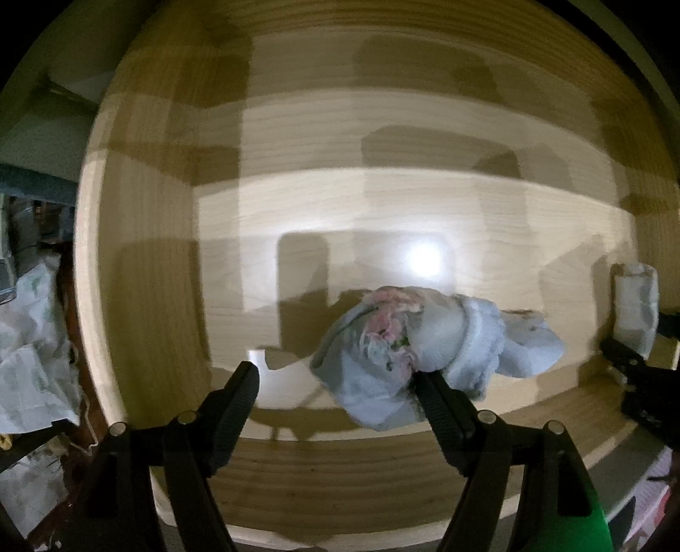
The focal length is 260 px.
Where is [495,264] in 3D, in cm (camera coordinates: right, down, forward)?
(8.6, -1.5, 12.3)

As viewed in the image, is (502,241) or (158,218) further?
(502,241)

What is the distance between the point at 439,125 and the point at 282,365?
0.157 m

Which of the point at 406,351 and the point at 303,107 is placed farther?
the point at 303,107

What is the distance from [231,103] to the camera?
115 mm

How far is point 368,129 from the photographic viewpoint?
0.383ft

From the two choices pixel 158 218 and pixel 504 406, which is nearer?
pixel 158 218

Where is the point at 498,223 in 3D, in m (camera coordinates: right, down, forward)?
(0.089, -0.037, 0.120)

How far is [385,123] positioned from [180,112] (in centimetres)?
11.4

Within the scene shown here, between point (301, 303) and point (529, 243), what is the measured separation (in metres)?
0.135

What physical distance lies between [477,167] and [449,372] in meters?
0.109

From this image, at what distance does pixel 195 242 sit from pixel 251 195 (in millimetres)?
40

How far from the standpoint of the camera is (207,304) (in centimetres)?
12.8

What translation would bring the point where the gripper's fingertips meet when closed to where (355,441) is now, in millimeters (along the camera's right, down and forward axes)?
(12, 58, 13)

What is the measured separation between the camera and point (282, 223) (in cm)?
12.3

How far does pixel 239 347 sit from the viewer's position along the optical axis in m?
0.130

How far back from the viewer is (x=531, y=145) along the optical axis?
114mm

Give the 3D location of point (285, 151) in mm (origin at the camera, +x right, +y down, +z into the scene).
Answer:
(-26, -72, 119)

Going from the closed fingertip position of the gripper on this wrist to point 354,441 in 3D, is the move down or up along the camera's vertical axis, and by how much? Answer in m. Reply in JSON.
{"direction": "down", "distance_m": 0.058}

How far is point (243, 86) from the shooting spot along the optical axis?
0.114m

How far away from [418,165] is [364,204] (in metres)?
0.037

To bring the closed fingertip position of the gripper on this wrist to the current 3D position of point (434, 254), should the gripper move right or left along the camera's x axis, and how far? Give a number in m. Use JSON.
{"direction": "right", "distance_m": 0.049}

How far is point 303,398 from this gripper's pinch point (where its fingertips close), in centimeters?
3.0

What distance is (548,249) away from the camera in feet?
0.396

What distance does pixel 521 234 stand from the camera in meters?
0.120
